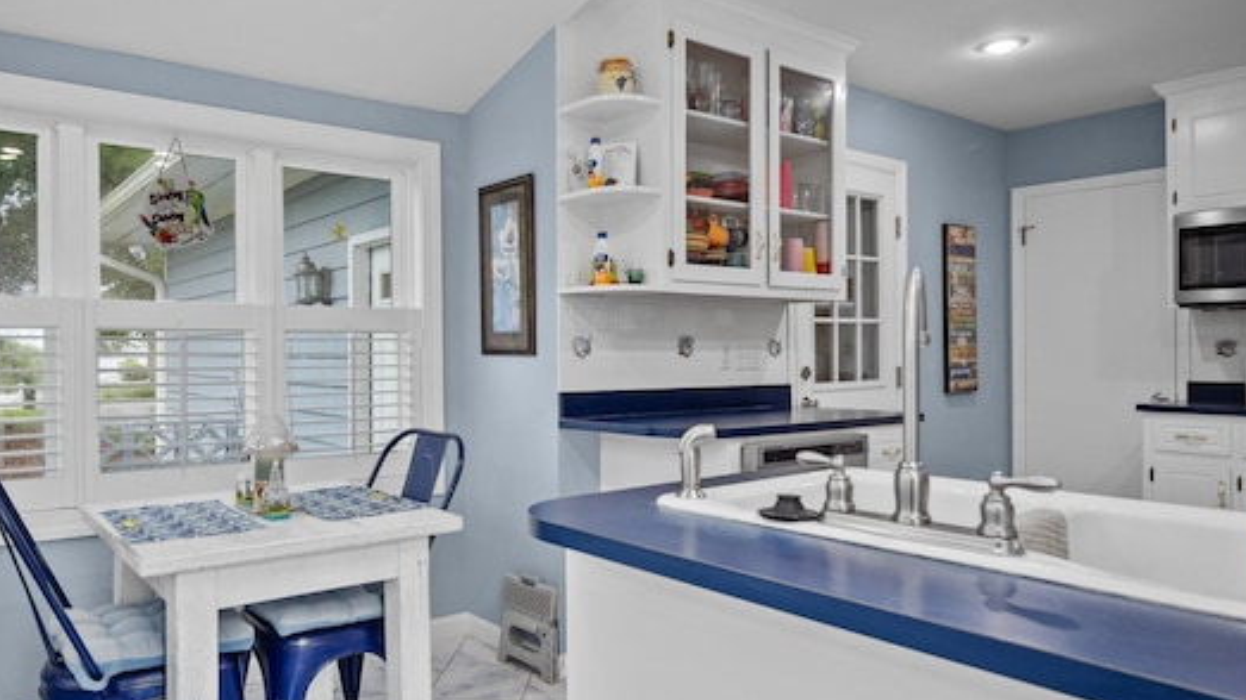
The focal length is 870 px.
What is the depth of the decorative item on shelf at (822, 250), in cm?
358.4
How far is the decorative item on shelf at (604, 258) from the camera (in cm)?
315.0
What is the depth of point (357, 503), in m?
2.50
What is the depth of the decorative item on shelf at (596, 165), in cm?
311.9
